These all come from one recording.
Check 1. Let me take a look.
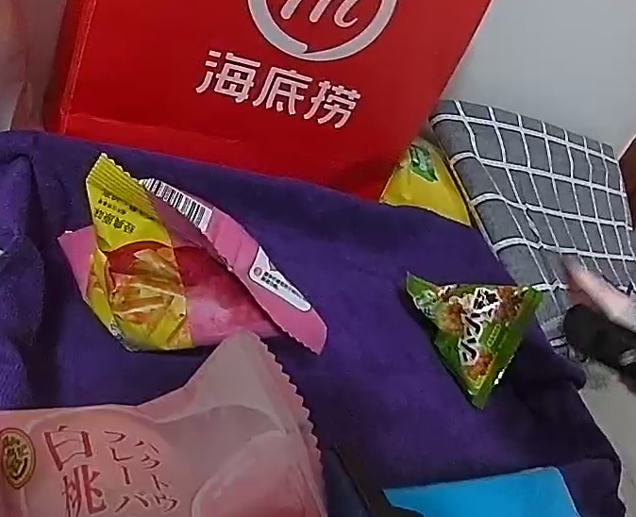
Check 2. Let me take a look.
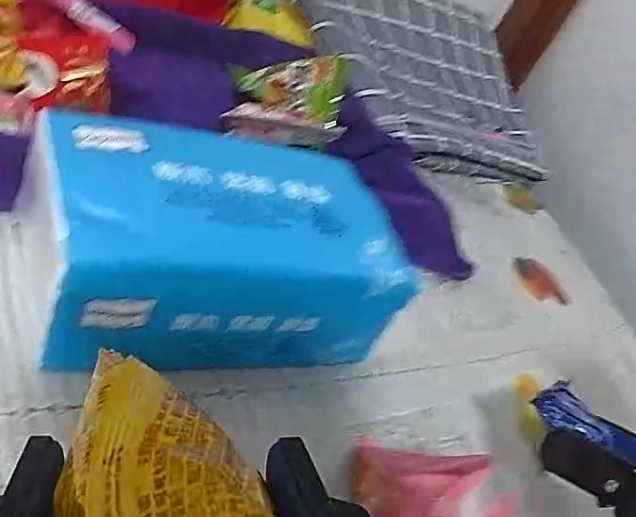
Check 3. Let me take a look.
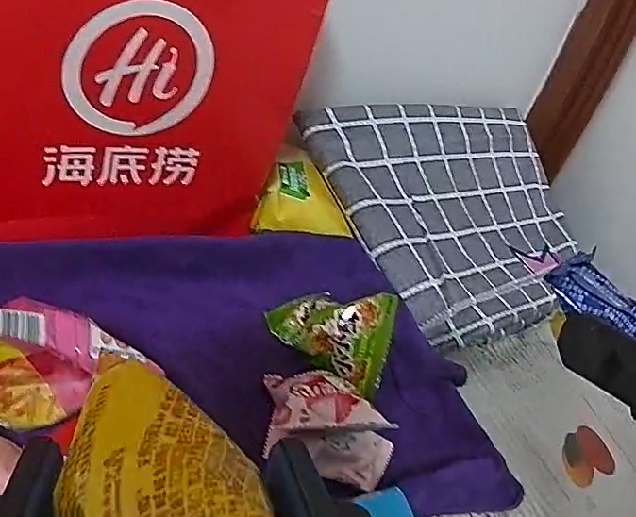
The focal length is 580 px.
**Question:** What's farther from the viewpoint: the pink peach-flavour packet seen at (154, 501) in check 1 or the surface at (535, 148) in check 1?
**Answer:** the surface at (535, 148) in check 1

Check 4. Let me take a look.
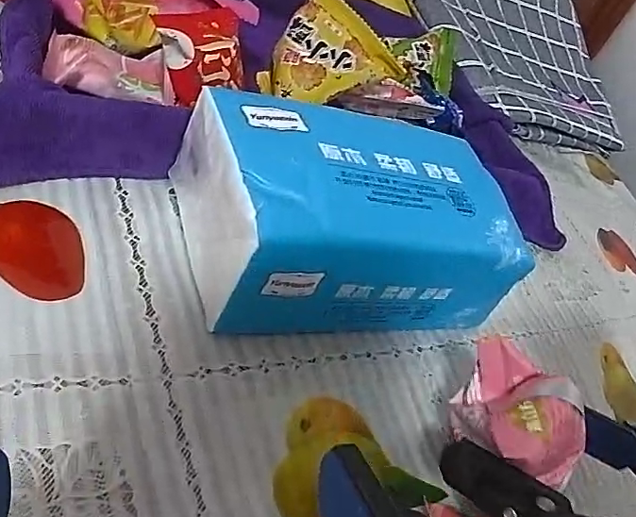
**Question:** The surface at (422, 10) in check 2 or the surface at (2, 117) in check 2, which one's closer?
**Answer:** the surface at (2, 117) in check 2

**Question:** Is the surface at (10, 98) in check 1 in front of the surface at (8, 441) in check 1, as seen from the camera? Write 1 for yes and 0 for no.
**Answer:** 0

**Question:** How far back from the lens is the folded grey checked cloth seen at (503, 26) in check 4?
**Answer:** ~22.7 in

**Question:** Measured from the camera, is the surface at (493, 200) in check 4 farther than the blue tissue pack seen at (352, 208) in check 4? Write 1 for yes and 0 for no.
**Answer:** 1

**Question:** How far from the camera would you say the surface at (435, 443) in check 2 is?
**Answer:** ~10.5 in

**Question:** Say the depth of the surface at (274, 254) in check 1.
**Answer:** ~13.4 in

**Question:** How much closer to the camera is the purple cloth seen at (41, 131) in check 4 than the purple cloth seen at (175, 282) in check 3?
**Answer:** 6.5 in

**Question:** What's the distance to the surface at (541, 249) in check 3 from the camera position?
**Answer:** ~23.7 in

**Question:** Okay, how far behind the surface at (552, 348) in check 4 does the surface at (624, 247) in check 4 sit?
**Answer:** ~6.3 in

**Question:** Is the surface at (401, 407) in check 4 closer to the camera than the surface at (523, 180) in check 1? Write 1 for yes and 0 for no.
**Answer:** 1

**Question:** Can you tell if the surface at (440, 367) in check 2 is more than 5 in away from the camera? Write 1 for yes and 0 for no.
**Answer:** 1

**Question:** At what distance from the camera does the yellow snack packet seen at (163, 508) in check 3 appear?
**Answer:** ~3.2 in

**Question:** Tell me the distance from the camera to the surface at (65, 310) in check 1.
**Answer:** ~9.2 in

